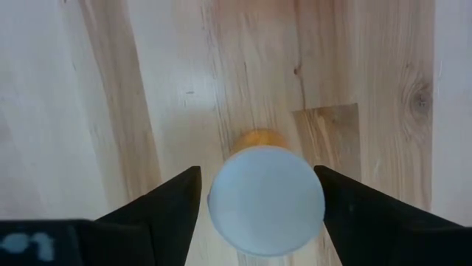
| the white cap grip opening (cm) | 4.3 |
